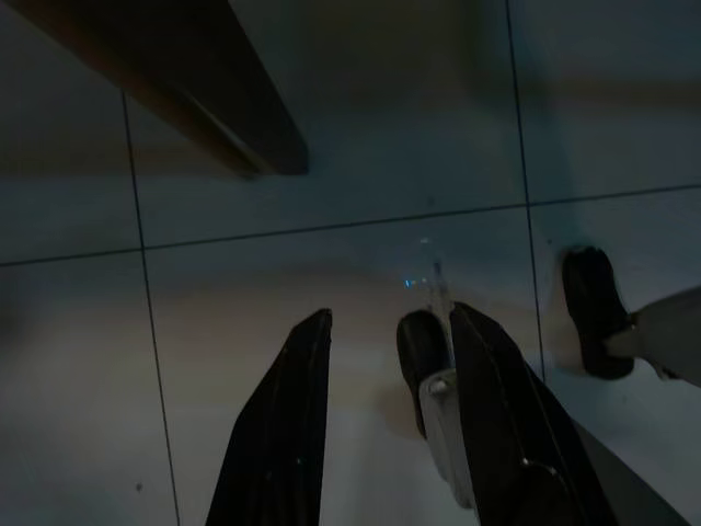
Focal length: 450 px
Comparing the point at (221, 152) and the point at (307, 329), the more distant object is the point at (221, 152).
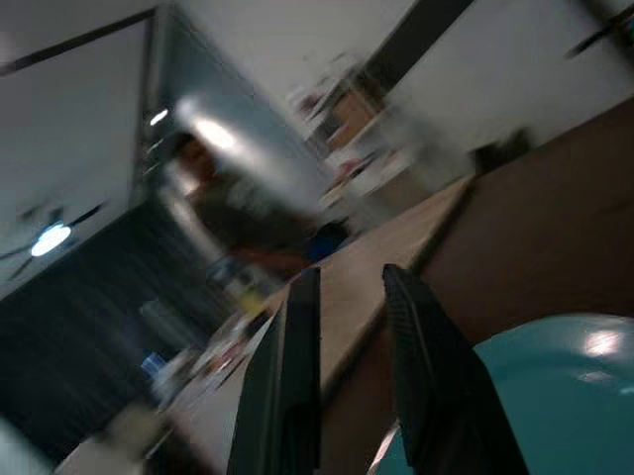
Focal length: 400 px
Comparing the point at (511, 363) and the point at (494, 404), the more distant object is the point at (511, 363).
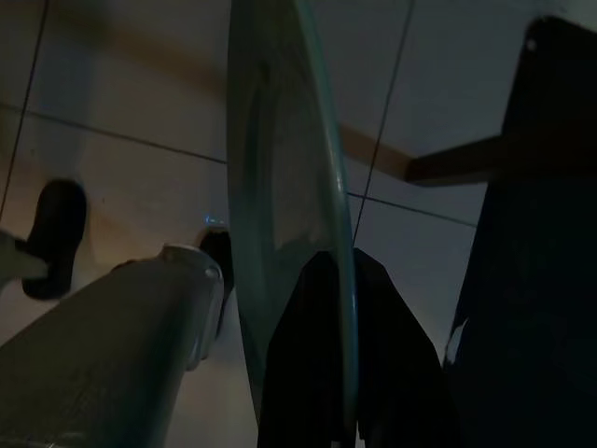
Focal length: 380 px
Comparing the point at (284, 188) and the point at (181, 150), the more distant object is the point at (181, 150).
